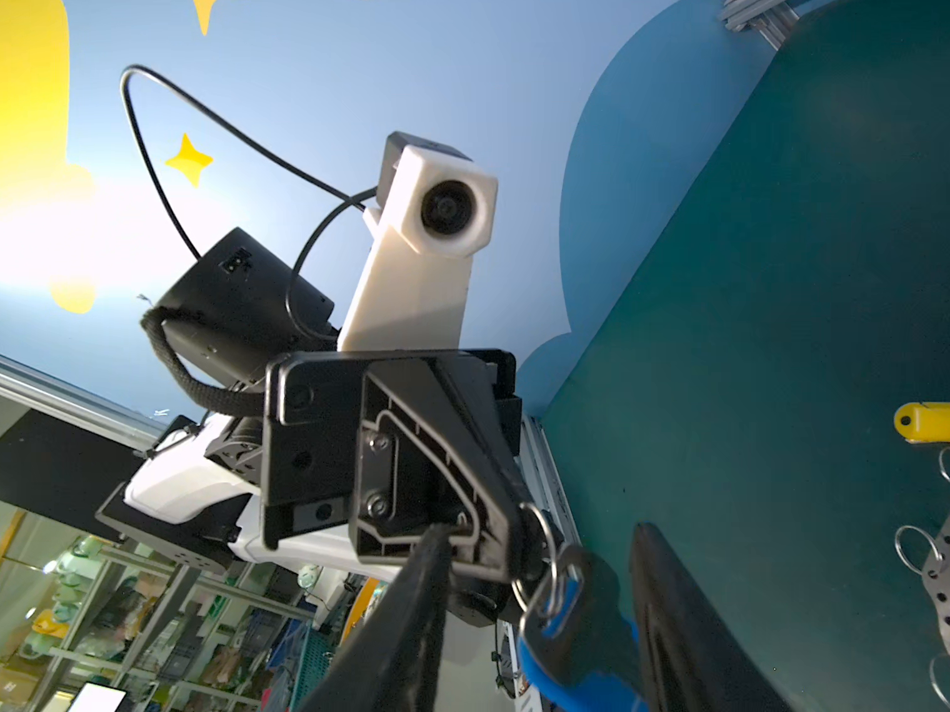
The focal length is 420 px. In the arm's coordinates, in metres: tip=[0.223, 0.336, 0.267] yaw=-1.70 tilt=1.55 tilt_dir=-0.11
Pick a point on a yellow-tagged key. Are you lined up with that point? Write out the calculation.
Yellow-tagged key: at (944, 423)
Where the gripper would land if it went straight down: (561, 559)
Offset right in the picture ≈ 0.080 m
Offset up in the picture ≈ 0.123 m
Picture right, in the arm's axes = (cos(yaw), sin(yaw)) = (cos(-1.70), sin(-1.70)) = (-0.129, -0.992)
Picture up, in the arm's axes = (-sin(yaw), cos(yaw)) = (0.992, -0.129)
Move = offset right · picture right + offset up · picture up = 0.080 · (-0.129, -0.992) + 0.123 · (0.992, -0.129) = (0.112, -0.095) m
New position = tip + move = (0.223, 0.336) + (0.112, -0.095) = (0.335, 0.241) m
Length of the move = √(0.112² + (-0.095)²) = 0.147 m
Lined up (within 0.02 m)? 0.147 ≥ 0.02, so no
